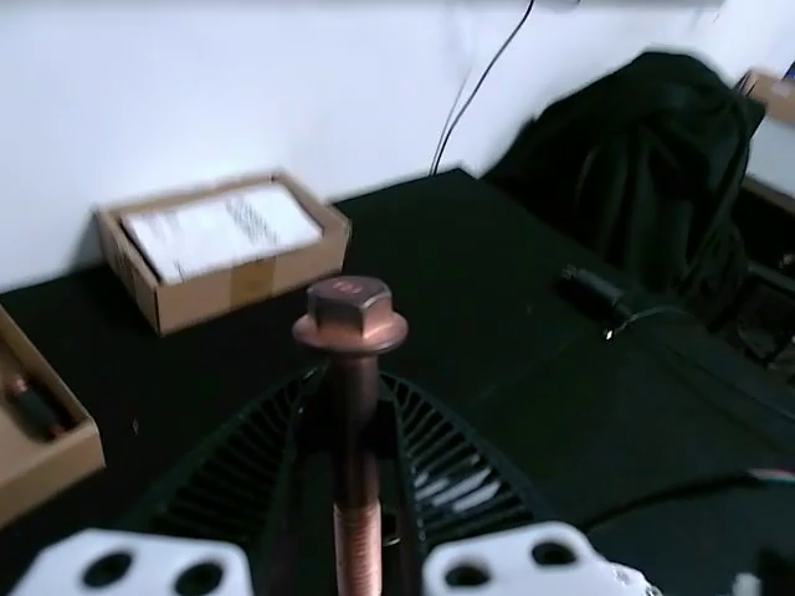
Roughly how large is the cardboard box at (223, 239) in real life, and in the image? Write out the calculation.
Real size ~ 17.3 cm
Edge pixels: (118, 276), (323, 204)
Size in the image = sqrt((323 - 118)**2 + (276 - 204)**2) = 217 px
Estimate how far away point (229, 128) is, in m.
0.470
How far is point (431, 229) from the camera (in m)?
0.575
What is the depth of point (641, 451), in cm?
43.4
